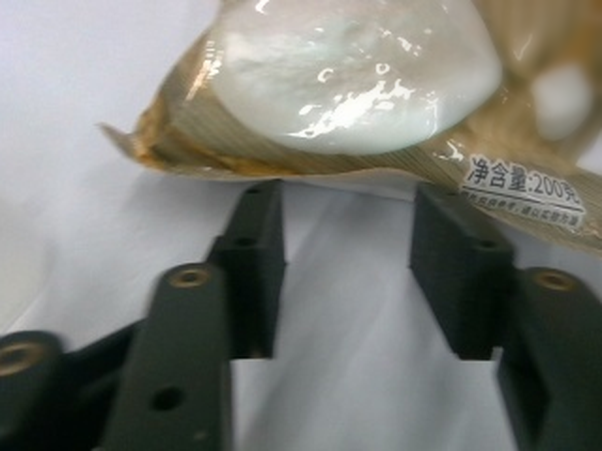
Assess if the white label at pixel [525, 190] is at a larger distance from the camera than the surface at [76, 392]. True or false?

True

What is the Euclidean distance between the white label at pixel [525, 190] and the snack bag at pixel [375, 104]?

Measured point to point, the white label at pixel [525, 190] and the snack bag at pixel [375, 104] are 4.5 centimetres apart.

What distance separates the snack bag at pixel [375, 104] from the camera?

The camera's distance to the snack bag at pixel [375, 104] comes out to 10.8 centimetres.

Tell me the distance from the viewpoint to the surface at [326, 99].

The surface at [326, 99] sits 11.1 centimetres from the camera.

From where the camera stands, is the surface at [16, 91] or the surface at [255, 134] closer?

From the camera's viewpoint, the closer of the surface at [16, 91] and the surface at [255, 134] is the surface at [255, 134].

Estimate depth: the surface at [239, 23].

From the viewpoint of this photo, the surface at [239, 23] is 12.0 centimetres away.

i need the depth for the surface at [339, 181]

Measured from the camera, the surface at [339, 181] is 11.8 centimetres away.

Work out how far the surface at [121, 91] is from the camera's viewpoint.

The camera sees the surface at [121, 91] at a depth of 15.6 centimetres.

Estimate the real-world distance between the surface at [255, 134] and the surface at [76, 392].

In the real scene, the surface at [255, 134] and the surface at [76, 392] are separated by 7.4 centimetres, point to point.

